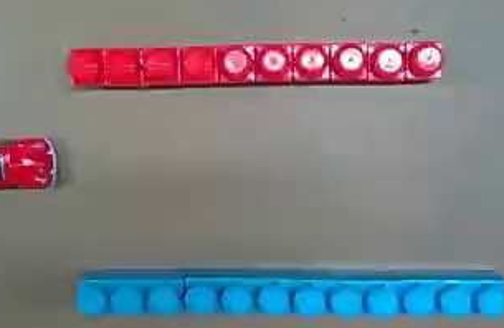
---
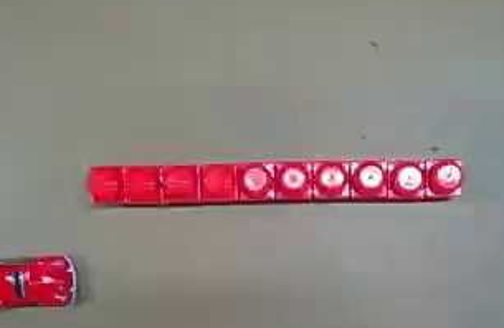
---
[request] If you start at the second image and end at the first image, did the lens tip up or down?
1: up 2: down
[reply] 2: down
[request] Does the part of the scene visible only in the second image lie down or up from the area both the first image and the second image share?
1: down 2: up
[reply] 2: up
